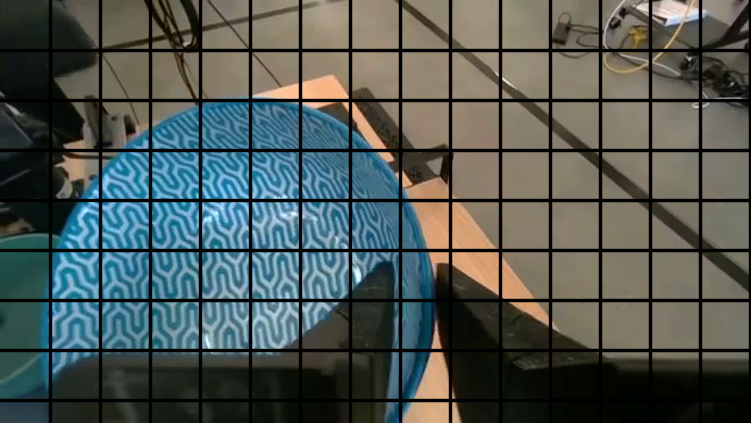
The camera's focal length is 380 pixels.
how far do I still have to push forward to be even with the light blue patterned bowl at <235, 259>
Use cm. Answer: 3.4
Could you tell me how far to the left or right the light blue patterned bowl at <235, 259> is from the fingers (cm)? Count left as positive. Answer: +6.7
